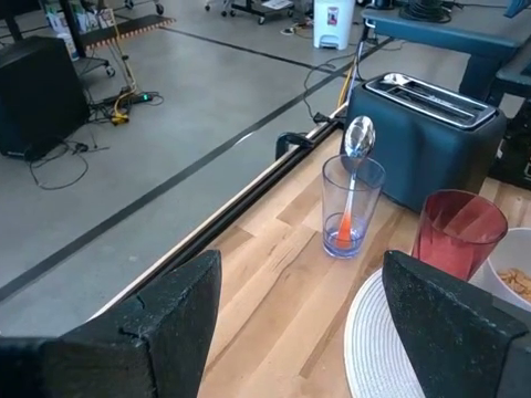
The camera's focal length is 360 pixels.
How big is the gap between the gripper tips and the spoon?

Around 439 millimeters, I'd say.

